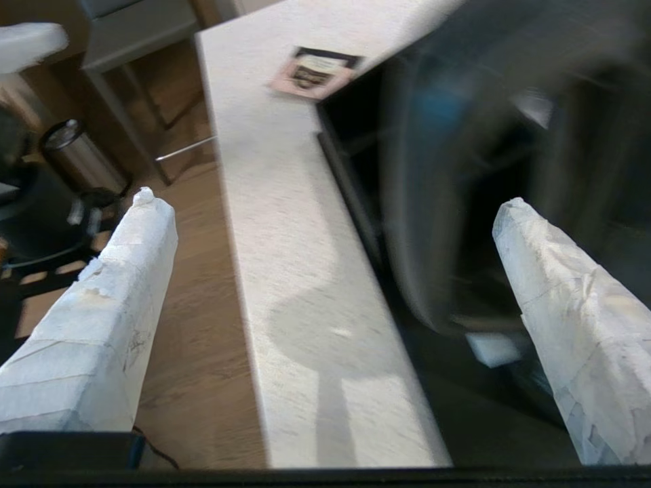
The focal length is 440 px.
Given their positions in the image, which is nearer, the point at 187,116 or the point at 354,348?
the point at 354,348

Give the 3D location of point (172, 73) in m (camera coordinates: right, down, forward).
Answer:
(-0.890, -0.986, 2.465)

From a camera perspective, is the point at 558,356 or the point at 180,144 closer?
the point at 558,356

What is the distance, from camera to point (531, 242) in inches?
4.14

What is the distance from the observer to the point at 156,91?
7.838ft

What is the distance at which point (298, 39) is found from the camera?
2.028 ft

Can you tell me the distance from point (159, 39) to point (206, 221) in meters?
0.662

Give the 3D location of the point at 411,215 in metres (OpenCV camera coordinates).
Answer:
(0.028, -0.009, 0.148)

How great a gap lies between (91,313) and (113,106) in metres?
1.774

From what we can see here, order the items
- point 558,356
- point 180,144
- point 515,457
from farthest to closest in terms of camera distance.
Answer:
1. point 180,144
2. point 515,457
3. point 558,356

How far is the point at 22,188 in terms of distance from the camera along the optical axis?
401mm

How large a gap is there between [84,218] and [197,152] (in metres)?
1.583

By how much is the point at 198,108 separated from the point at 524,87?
7.294 ft

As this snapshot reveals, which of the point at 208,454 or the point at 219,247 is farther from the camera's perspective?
the point at 219,247

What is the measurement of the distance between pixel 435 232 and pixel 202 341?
1.316m

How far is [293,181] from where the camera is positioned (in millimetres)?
436

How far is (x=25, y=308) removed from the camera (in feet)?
1.408

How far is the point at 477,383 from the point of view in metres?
0.274

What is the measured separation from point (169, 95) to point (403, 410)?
2407mm

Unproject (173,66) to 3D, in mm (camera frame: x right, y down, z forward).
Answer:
(-902, -1052, 2520)

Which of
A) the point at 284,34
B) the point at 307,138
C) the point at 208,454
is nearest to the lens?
the point at 307,138

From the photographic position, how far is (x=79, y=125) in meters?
1.727

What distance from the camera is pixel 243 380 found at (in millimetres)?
1236
